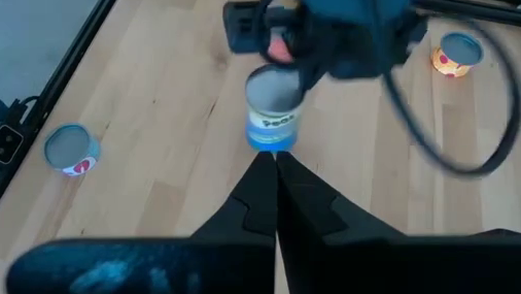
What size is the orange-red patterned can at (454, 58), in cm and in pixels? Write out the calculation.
Real size ≈ 7.2 cm
Opposite edges: (444, 73), (470, 36)
Size in the image = sqrt((470 - 444)^2 + (73 - 36)^2) = 45 px
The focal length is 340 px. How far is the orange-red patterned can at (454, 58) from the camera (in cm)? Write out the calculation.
Distance = focal length * real size / size in the image = 340 * 7.2 / 45 = 54.4 cm
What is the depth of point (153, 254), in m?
0.03
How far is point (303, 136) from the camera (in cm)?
47.8
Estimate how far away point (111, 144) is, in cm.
47.1
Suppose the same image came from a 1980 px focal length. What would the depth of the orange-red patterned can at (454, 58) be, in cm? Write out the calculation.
Distance = focal length * real size / size in the image = 1980 * 7.2 / 45 = 316.8 cm
